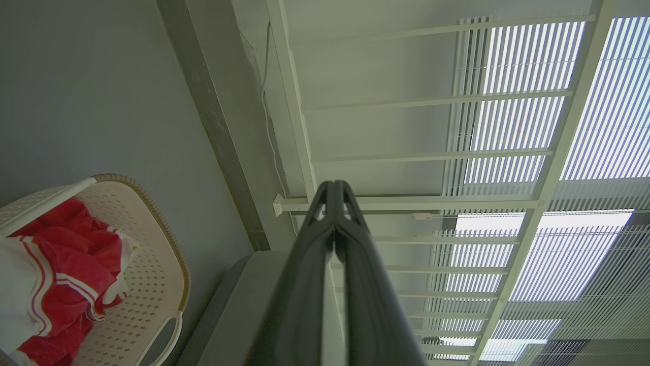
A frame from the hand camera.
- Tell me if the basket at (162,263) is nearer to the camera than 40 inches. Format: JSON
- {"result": true}
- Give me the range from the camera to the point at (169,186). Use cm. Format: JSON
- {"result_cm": 56.8}
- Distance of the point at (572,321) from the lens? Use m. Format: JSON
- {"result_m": 1.287}
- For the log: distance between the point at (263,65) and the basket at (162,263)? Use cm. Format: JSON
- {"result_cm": 72.3}
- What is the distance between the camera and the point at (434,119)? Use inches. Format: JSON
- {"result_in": 37.2}
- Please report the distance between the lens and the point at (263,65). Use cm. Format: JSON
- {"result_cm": 89.0}
